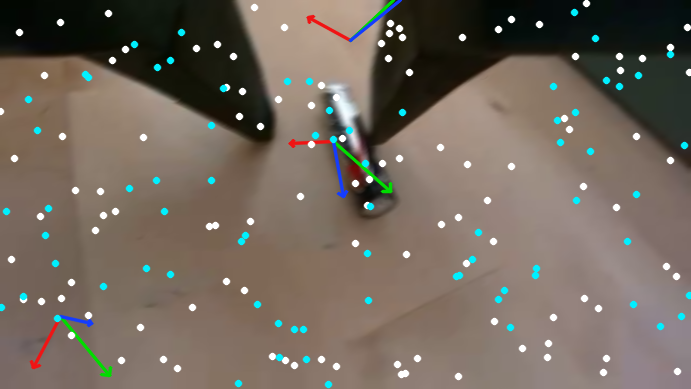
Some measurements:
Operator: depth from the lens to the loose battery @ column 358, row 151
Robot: ~82 mm
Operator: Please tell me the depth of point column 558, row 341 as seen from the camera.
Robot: ~69 mm
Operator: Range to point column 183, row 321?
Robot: ~60 mm
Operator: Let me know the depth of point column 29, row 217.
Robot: ~66 mm
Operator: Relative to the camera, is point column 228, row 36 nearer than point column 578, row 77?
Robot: yes
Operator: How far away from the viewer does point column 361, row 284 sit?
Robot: ~68 mm
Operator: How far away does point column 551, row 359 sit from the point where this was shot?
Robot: ~67 mm
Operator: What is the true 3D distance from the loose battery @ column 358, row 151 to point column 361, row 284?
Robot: ~31 mm
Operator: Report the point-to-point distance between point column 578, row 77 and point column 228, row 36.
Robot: ~115 mm
